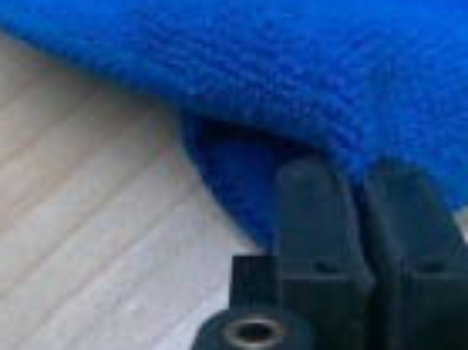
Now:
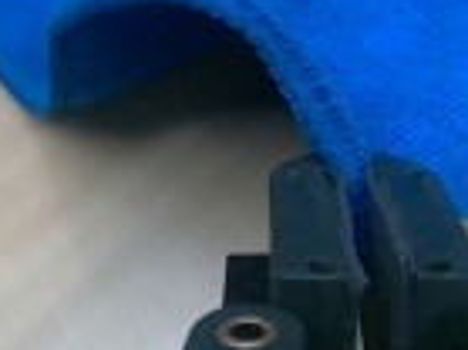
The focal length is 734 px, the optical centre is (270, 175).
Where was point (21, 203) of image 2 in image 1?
[4, 181]
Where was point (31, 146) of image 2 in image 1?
[12, 118]
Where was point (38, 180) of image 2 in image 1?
[21, 154]
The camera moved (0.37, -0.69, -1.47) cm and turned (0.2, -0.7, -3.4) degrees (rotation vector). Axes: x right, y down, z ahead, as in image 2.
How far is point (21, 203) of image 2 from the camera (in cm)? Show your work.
In image 1: (4, 181)
Lens distortion: small
Without the rotation = (4, 181) rotated by (-0.2, 0.7, 3.4) degrees = (14, 168)
Shift in y = 168 - 203 = -35 px
Pixels from centre = 168 - 175 = -7 px
Depth = (focal length * move down - pixels from centre * move ahead) / shift = (734 * (-0.69) - (-7) * (-1.47)) / (-35) = (-506.46 - 10.29) / (-35) = -516.75 / (-35) = 14.8 cm
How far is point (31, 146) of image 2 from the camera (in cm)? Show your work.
In image 1: (12, 118)
Lens distortion: small
Without the rotation = (12, 118) rotated by (-0.2, 0.7, 3.4) degrees = (26, 106)
Shift in y = 106 - 146 = -40 px
Pixels from centre = 106 - 175 = -69 px
Depth = (focal length * move down - pixels from centre * move ahead) / shift = (734 * (-0.69) - (-69) * (-1.47)) / (-40) = (-506.46 - 101.43) / (-40) = -607.89 / (-40) = 15.2 cm
